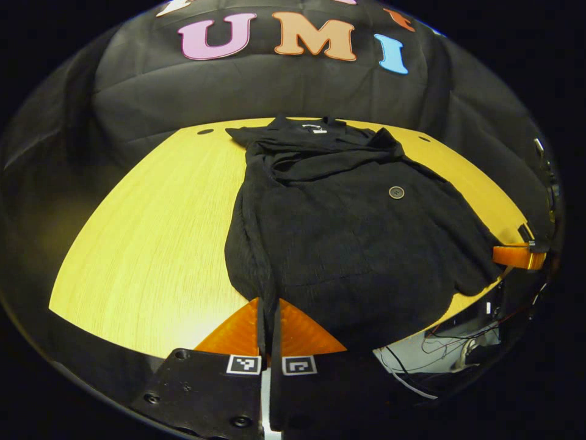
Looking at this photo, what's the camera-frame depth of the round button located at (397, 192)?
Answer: It's 23.7 centimeters away.
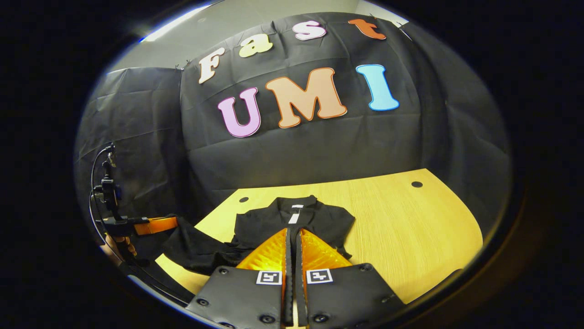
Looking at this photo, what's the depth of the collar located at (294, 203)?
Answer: It's 61.6 centimeters away.
